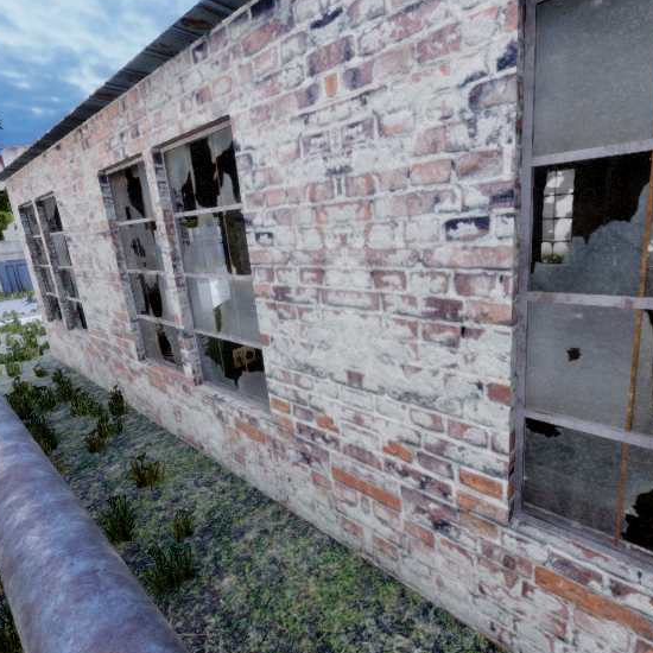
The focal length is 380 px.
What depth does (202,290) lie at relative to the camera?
72.0 ft

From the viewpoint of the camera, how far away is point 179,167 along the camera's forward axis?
345 inches

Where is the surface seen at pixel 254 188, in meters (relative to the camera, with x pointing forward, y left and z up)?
(3.52, 0.66, 1.30)

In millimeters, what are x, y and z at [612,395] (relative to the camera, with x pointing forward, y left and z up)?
(6016, -4668, -1124)

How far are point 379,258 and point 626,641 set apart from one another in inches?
110

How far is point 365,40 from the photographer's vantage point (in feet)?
7.82

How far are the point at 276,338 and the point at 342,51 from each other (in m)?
2.51

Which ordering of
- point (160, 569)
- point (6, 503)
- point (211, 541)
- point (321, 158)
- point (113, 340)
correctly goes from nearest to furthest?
point (321, 158) → point (6, 503) → point (160, 569) → point (211, 541) → point (113, 340)

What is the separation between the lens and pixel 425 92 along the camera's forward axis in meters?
2.20

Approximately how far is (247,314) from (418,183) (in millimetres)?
4307

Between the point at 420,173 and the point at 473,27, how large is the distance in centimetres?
78

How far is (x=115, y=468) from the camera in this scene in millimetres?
5795

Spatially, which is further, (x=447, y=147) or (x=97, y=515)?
(x=97, y=515)

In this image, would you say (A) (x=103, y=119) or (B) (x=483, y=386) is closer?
(B) (x=483, y=386)

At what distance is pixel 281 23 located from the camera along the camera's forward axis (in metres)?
2.81

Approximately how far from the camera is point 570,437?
16.2 ft

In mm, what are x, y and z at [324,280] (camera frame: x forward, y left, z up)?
(3207, 7, 393)

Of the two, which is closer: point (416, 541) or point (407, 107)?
point (407, 107)

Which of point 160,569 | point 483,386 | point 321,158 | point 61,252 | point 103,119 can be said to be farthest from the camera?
point 61,252

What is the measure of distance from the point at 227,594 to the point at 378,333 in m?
2.82

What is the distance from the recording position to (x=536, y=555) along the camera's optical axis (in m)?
2.52

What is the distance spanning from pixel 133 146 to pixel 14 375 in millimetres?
8499

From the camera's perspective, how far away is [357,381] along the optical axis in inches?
128
